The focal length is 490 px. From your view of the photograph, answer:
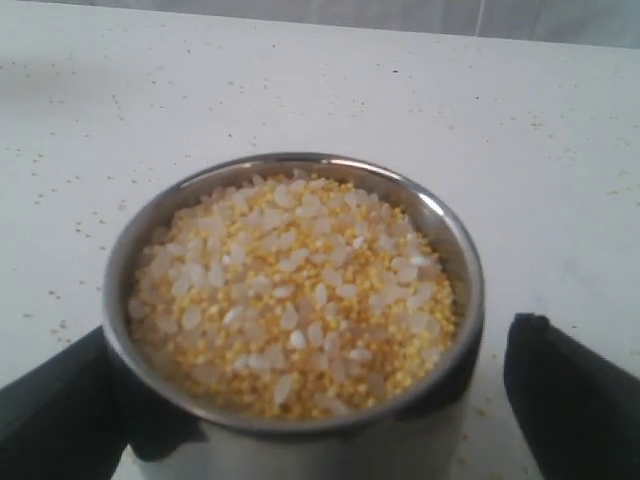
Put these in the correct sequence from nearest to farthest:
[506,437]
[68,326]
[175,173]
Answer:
1. [506,437]
2. [68,326]
3. [175,173]

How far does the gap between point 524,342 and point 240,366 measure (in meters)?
0.07

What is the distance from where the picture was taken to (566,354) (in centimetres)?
9.4

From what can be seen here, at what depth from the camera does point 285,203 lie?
0.11m

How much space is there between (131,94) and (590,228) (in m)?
0.26

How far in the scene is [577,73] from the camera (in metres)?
0.35

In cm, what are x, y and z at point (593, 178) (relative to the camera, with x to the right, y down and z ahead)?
(13.6, -2.0, 24.7)

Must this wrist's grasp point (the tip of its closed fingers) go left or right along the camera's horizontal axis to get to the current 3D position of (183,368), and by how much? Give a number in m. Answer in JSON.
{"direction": "left", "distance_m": 0.023}

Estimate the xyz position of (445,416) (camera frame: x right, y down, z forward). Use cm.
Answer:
(2.0, 3.2, 8.0)

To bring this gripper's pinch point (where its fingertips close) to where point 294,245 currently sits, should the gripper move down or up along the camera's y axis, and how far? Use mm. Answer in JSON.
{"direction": "up", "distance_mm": 26}

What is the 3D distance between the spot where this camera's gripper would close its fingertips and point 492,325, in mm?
80

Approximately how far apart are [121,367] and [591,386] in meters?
0.08

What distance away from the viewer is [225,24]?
0.41m

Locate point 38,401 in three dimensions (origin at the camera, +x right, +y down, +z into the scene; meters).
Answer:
(-0.045, 0.029, 0.080)

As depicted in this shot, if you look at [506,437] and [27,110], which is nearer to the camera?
[506,437]

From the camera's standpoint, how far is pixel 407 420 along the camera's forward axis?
70 mm

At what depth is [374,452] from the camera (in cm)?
7.0

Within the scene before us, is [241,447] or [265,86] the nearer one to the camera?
[241,447]

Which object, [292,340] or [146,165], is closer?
[292,340]

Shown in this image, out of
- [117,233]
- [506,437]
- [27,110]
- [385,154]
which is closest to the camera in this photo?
[506,437]

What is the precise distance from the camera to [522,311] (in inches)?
7.04

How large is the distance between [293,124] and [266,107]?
2.7cm

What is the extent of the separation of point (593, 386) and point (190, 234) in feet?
0.25

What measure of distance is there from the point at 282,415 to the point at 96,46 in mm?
364

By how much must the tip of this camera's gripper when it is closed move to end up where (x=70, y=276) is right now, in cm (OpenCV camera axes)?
(-9.5, -1.0, 6.7)

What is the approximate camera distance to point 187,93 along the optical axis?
0.31 m

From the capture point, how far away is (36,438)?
0.252 ft
